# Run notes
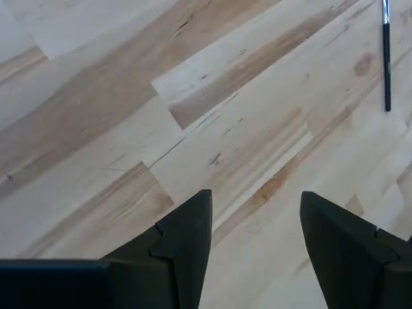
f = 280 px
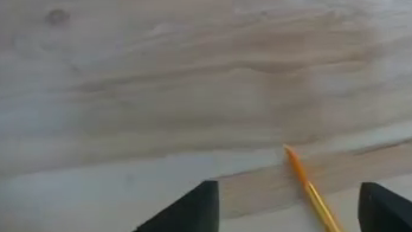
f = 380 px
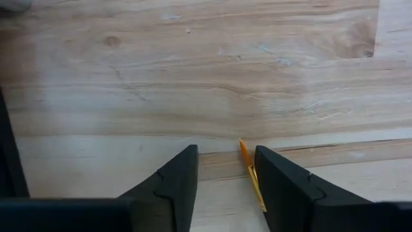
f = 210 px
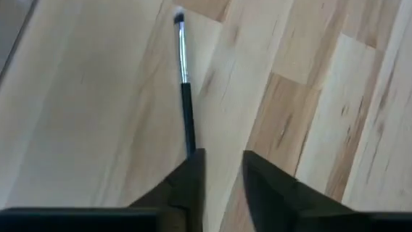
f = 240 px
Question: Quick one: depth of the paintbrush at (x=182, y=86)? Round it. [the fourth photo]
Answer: Relative to the camera, the paintbrush at (x=182, y=86) sits at a depth of 6 inches.

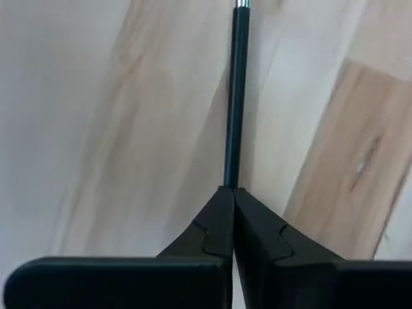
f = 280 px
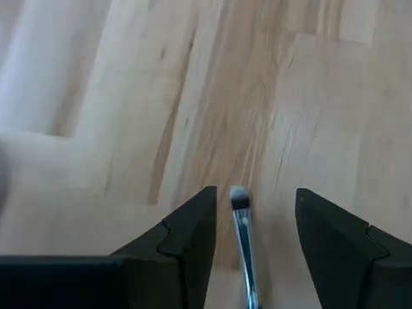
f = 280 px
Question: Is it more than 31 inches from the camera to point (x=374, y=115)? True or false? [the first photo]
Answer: false

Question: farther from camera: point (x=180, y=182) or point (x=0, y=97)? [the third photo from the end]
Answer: Depth comparison of point (x=180, y=182) and point (x=0, y=97): the farther is point (x=0, y=97).

